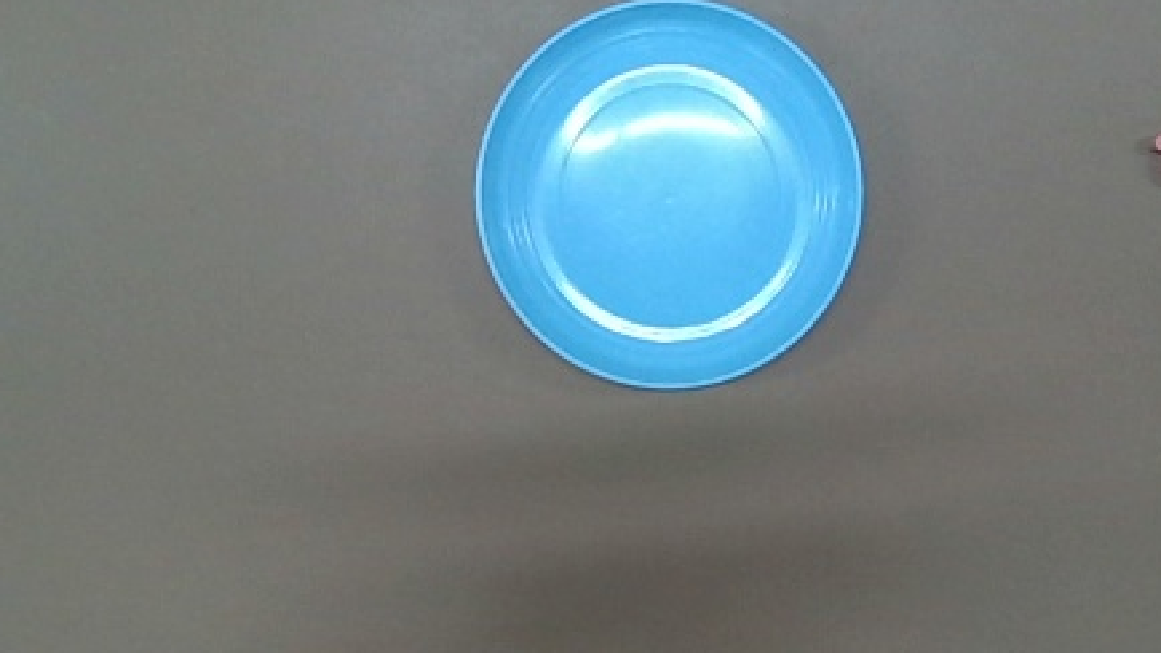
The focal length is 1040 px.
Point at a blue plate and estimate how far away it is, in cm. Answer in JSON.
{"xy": [670, 172], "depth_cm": 54.4}
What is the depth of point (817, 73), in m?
0.516
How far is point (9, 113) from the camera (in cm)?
54.5
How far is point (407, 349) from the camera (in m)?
0.563
